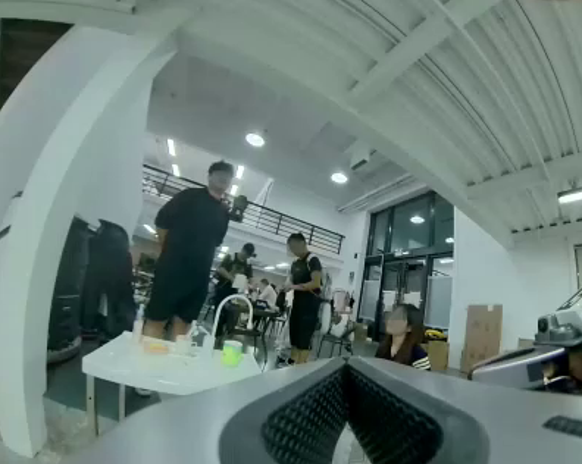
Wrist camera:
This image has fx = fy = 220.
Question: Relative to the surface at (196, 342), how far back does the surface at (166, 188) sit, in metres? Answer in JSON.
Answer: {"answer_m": 5.93}

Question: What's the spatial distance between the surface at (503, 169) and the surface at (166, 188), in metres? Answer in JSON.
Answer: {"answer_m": 8.25}

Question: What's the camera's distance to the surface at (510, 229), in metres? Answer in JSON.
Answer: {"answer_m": 2.78}

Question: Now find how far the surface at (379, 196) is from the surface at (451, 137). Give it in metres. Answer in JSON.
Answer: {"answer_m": 5.43}

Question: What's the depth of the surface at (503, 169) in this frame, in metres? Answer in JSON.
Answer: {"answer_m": 1.78}

